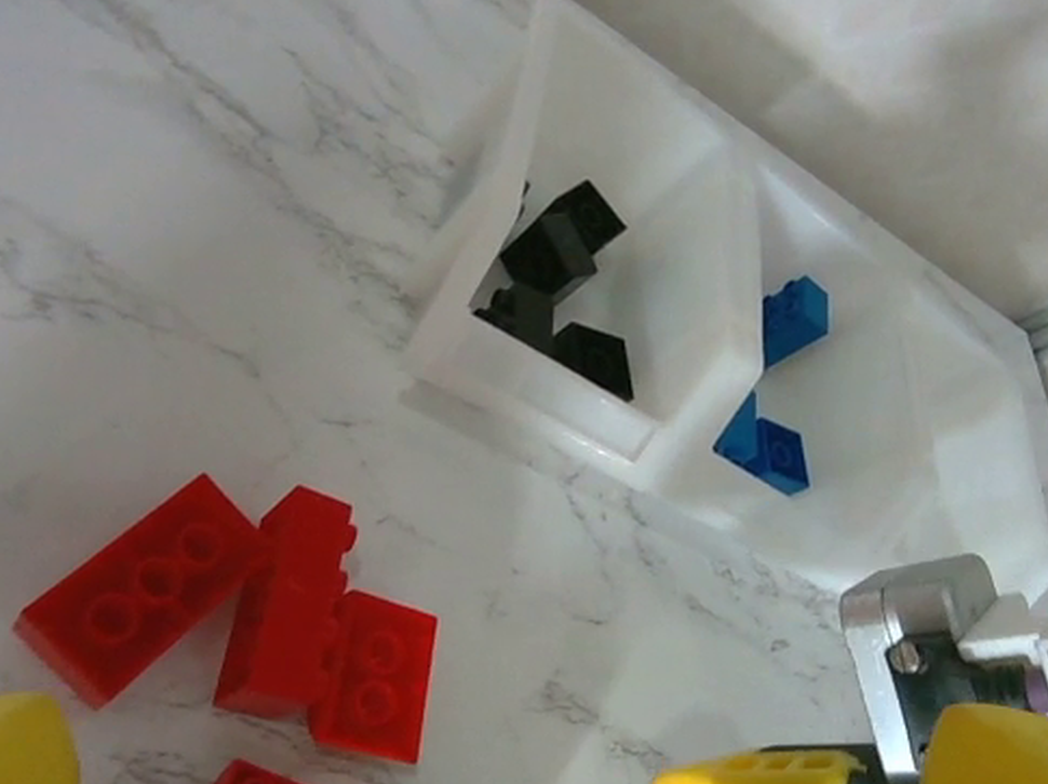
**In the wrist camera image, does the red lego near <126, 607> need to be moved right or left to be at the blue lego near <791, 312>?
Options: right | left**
right

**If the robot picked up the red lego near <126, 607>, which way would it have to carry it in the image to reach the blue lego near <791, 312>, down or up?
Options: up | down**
up

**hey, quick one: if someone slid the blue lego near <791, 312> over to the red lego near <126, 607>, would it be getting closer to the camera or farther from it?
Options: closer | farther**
closer

